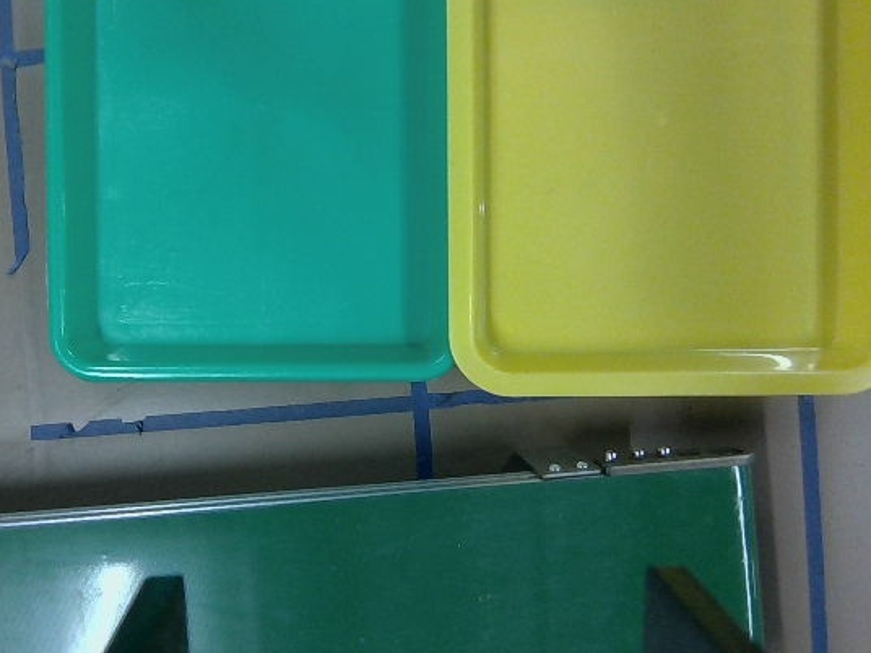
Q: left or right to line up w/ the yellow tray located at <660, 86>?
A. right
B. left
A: A
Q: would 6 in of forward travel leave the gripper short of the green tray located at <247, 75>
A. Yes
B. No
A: A
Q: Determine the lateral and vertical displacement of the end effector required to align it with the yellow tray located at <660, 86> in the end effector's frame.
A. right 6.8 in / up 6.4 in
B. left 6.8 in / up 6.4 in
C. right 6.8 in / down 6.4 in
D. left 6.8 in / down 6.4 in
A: A
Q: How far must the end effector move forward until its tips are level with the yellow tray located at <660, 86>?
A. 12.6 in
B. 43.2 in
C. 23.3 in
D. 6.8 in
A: A
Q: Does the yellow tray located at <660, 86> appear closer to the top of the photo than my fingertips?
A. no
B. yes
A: B
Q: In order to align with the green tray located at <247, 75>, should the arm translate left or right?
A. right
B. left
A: B
